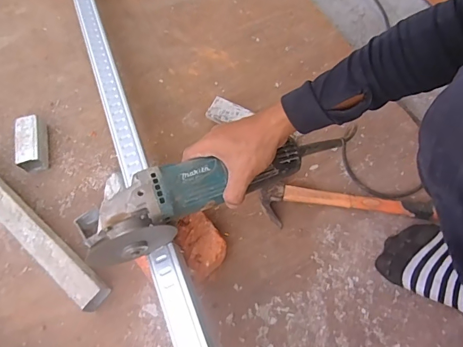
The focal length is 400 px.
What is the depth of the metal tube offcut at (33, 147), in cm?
65.9
